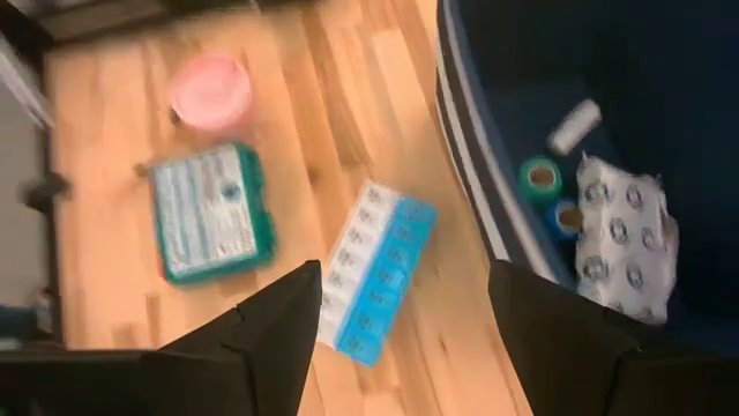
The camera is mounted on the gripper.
To put the green tape roll seen at column 539, row 177 at the pill organiser seen at column 378, row 249, which way in the frame must it move? Select up or down.
1) down
2) up
Answer:
1
Which way along the image's horizontal axis does the pill organiser seen at column 378, row 249 need to go to meet the green tape roll seen at column 539, row 177? Select left or right.
1) left
2) right
Answer:
2
Robot gripper fingers open to 2 in: is the pill organiser seen at column 378, row 249 too wide to fit between them?
1) Yes
2) No
Answer:
1
